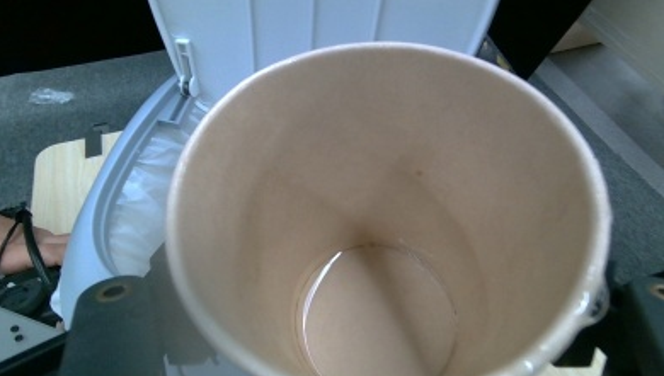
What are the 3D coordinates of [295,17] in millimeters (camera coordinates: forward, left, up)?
(201, 20, 93)

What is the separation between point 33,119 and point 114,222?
1539mm

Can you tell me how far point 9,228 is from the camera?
31.6 cm

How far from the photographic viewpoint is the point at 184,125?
0.746 feet

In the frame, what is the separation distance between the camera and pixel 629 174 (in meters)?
1.410

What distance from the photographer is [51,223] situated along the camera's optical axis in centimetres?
43.5

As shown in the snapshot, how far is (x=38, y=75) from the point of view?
1458 mm

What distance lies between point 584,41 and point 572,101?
40.0 centimetres

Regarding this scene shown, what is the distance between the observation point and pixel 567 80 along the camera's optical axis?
66.39 inches

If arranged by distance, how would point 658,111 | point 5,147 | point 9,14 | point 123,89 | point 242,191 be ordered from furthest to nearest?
point 658,111 > point 123,89 > point 5,147 > point 9,14 > point 242,191

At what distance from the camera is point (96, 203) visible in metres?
0.177

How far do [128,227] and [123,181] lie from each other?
25mm

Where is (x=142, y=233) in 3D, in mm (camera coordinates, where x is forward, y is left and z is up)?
(206, 107, -26)

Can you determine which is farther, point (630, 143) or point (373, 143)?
point (630, 143)

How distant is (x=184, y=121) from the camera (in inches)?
8.91

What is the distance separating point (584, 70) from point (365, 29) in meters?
1.981

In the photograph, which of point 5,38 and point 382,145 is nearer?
point 382,145
